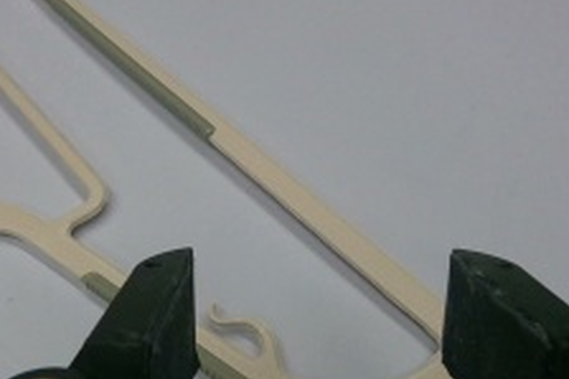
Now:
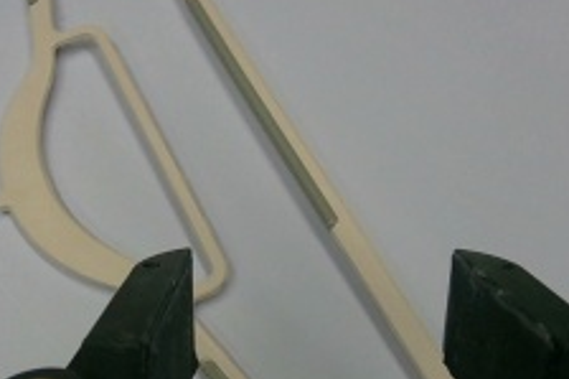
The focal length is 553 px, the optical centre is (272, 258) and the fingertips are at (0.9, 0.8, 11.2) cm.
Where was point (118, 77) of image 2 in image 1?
out of view
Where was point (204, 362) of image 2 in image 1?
[87, 275]
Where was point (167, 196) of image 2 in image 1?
[39, 148]
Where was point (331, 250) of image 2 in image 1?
[208, 155]
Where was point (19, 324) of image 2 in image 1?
out of view
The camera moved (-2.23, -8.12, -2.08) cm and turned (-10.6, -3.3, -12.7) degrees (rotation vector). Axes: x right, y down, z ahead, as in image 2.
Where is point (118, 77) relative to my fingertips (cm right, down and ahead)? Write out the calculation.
Same point in image 1: out of view, so can't triangulate
Depth ≈ 26.6 cm
Right of the camera = (x - centre x) * depth / focal length = (118 - 272) * 26.6 / 553 = -7.4 cm
Down from the camera = (y - centre y) * depth / focal length = (77 - 258) * 26.6 / 553 = -8.7 cm
From the fingertips = (right, down, depth) - fingertips = (-7.4, -8.7, 26.6) - (0.9, 0.8, 11.2) = (-8.3, -9.5, 15.4) cm
Would closing now pinch that exact spot? no
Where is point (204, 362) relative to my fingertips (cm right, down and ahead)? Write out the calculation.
Same point in image 1: (87, 275)
Lens distortion: small
Corrected for the turn = (87, 275) rotated by (10.6, 3.3, 12.7) degrees = (131, 135)
Disparity in y = 135 - 362 = -227 px
Pixels from centre = 135 - 258 = -123 px
Depth = (focal length * move down - pixels from centre * move ahead) / disparity = (553 * (-8.12) - (-123) * (-2.08)) / (-227) = (-4490.36 - 255.84) / (-227) = -4746.2 / (-227) = 20.9 cm
Right of the camera = (x - centre x) * depth / focal length = (204 - 272) * 20.9 / 553 = -2.6 cm
Down from the camera = (y - centre y) * depth / focal length = (362 - 258) * 20.9 / 553 = 3.9 cm
From the fingertips = (right, down, depth) - fingertips = (-2.6, 3.9, 20.9) - (0.9, 0.8, 11.2) = (-3.5, 3.1, 9.7) cm
Would closing now pinch that exact spot? no
